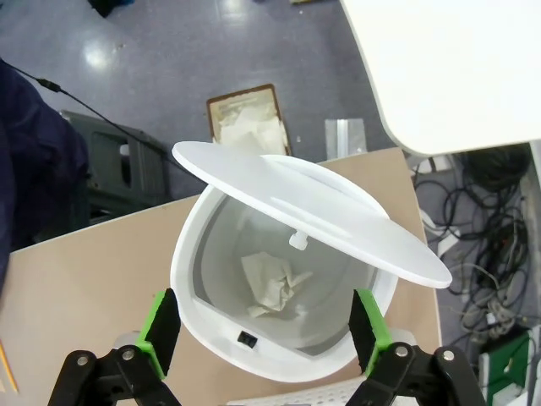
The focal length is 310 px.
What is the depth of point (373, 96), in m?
1.16
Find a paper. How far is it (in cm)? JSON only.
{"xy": [273, 282], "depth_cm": 30.1}
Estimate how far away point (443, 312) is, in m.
1.07
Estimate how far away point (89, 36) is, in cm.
136.5
